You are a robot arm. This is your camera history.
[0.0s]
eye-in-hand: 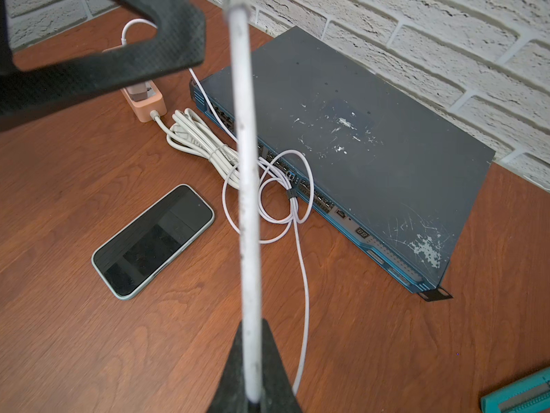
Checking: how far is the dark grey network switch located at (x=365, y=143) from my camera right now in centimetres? 39.1 centimeters
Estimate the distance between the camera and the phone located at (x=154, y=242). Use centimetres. 28.7 centimeters
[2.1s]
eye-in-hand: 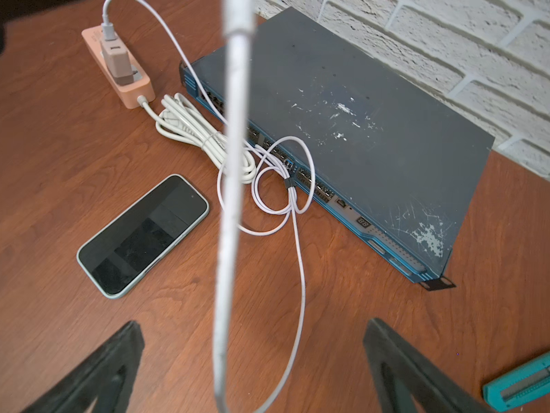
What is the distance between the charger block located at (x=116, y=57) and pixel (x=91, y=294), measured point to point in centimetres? 28.2 centimeters
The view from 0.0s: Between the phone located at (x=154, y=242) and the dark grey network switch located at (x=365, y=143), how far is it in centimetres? 34.9 centimeters
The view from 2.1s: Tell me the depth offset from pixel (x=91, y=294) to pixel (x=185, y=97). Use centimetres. 14.3 centimeters
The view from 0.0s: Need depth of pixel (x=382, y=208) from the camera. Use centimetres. 33.8 centimeters
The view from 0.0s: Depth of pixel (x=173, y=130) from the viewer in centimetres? 36.4 centimeters
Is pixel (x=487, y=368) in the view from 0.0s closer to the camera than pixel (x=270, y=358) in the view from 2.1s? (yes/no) no
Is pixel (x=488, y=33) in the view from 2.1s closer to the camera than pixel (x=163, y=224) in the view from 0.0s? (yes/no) no
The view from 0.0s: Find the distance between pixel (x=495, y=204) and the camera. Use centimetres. 44.4 centimeters
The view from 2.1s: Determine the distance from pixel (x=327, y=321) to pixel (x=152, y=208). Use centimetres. 25.1 centimeters
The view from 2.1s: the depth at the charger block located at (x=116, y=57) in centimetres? 29.2 centimeters
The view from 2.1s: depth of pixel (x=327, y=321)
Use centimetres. 28.5 centimeters
